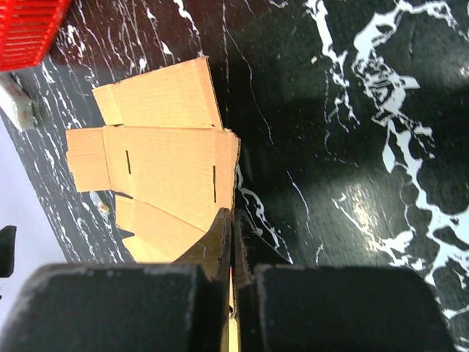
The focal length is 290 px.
How far do the arm's fingertips sit from the basket near (30, 22)?
roughly 34.6 cm

In the photo, does the cardboard near (168, 155) appear to the left of the hand?
yes

How far must you still advance to be level with the cardboard near (168, 155)?
11.0 cm along the approach axis.

